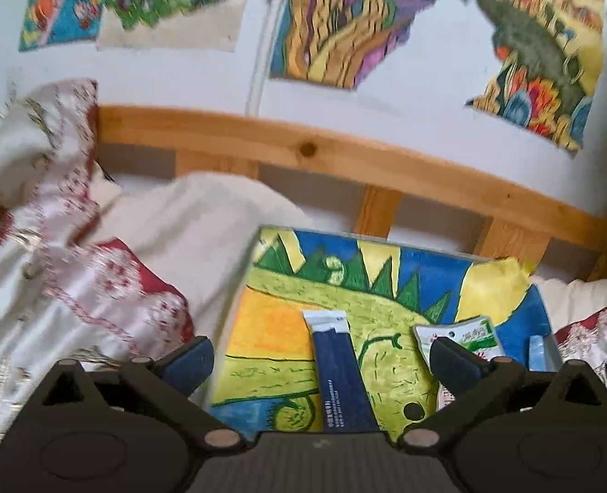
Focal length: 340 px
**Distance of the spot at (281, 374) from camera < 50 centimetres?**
yes

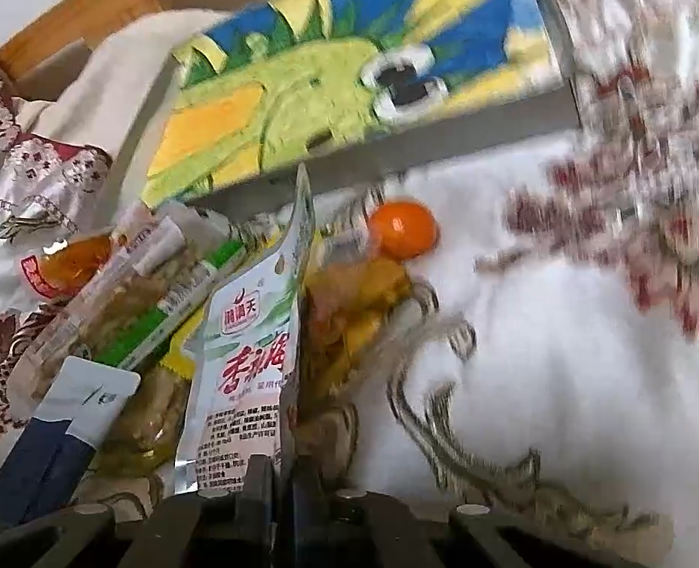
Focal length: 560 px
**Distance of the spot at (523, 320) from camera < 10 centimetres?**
no

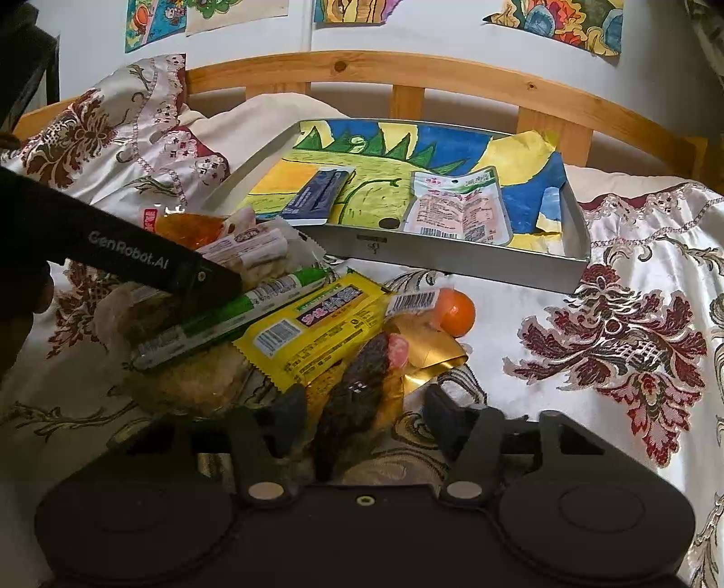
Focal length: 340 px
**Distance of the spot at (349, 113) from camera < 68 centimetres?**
yes

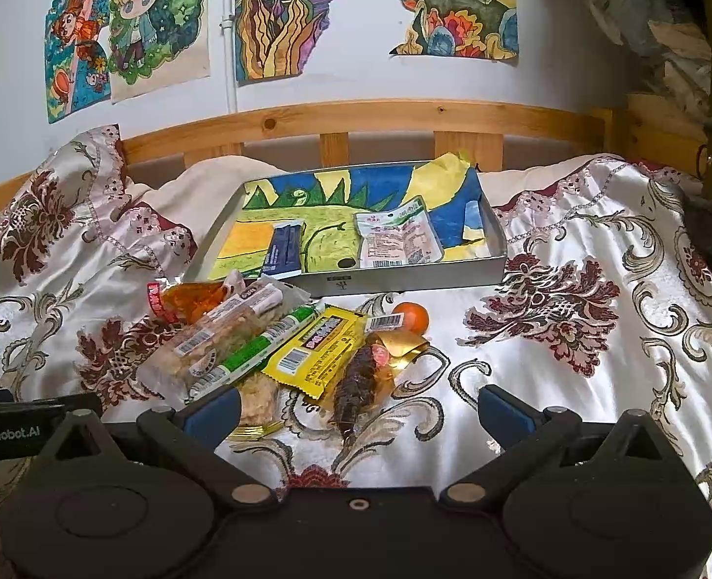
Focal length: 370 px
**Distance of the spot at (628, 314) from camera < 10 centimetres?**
no

